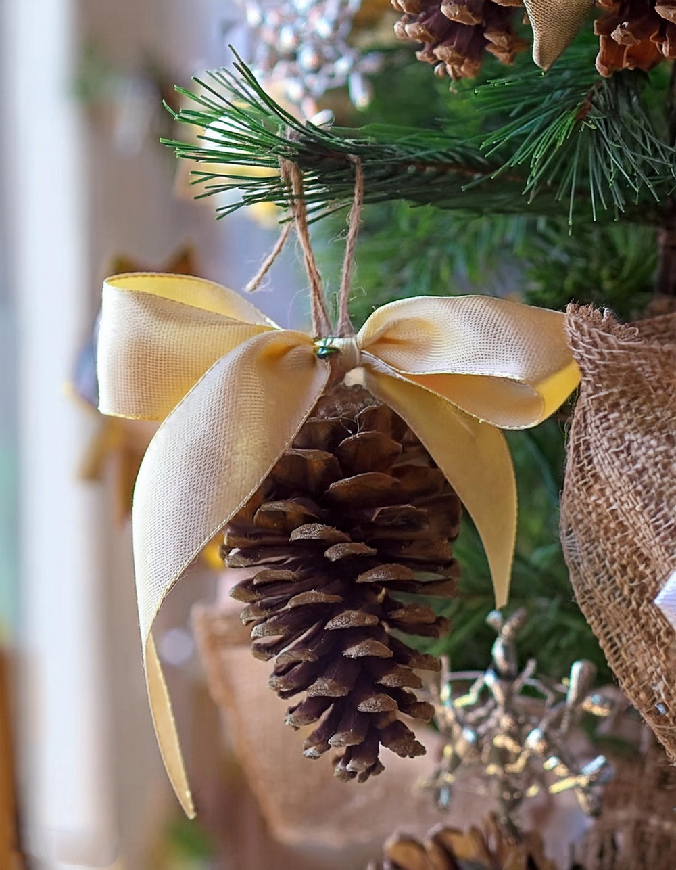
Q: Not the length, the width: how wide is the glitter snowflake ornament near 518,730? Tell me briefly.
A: The glitter snowflake ornament near 518,730: about 2.3 inches.
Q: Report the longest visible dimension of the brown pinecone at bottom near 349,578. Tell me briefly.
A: About 3.6 inches.
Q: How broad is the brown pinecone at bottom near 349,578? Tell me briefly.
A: Probably around 2.1 inches.
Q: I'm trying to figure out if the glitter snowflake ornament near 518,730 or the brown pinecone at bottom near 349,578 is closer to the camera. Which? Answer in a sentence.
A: The brown pinecone at bottom is in front.
